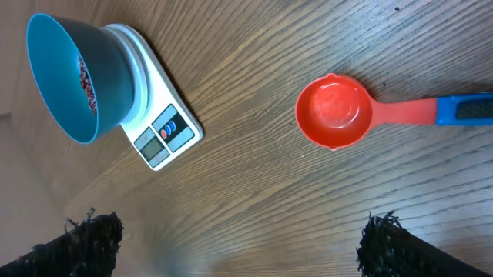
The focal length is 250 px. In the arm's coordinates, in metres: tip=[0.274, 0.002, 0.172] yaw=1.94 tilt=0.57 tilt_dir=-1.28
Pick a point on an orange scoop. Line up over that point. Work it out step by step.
Orange scoop: at (340, 111)
Going straight down, the gripper lands at: (345, 115)
Gap right in the picture ≈ -0.006 m
Gap up in the picture ≈ 0.002 m
Picture right, in the arm's axes = (cos(yaw), sin(yaw)) = (cos(1.94), sin(1.94)) = (-0.361, 0.933)
Picture up, in the arm's axes = (-sin(yaw), cos(yaw)) = (-0.933, -0.361)
Move = gap right · picture right + gap up · picture up = -0.006 · (-0.361, 0.933) + 0.002 · (-0.933, -0.361) = (0.000, -0.006) m
Goal = tip + move = (0.274, 0.002) + (0.000, -0.006) = (0.274, -0.004) m
Length of the move = √(0.000² + (-0.006)²) = 0.006 m
Lined up already (within 0.02 m)? 0.006 < 0.02, so yes
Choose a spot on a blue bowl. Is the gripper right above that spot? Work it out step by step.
Blue bowl: at (54, 54)
Going straight down, the gripper lands at: (345, 115)
Gap right in the picture ≈ -0.400 m
Gap up in the picture ≈ 0.043 m
Picture right, in the arm's axes = (cos(yaw), sin(yaw)) = (cos(1.94), sin(1.94)) = (-0.361, 0.933)
Picture up, in the arm's axes = (-sin(yaw), cos(yaw)) = (-0.933, -0.361)
Move = gap right · picture right + gap up · picture up = -0.400 · (-0.361, 0.933) + 0.043 · (-0.933, -0.361) = (0.104, -0.389) m
Goal = tip + move = (0.274, 0.002) + (0.104, -0.389) = (0.378, -0.387) m
Length of the move = √(0.104² + (-0.389)²) = 0.403 m
Lined up (within 0.02 m)? 0.403 ≥ 0.02, so no
